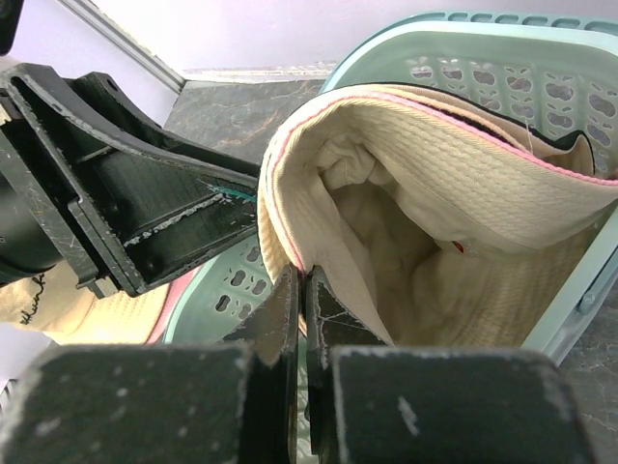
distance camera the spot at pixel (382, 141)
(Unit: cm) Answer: 15.3 cm.
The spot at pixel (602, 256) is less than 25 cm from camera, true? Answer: Yes.
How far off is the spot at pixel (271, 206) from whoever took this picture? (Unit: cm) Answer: 12.9 cm.
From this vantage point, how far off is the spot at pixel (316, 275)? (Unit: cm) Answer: 12.7 cm.
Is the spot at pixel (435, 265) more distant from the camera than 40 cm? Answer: No.
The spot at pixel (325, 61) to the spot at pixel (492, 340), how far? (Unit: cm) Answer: 42.3 cm.
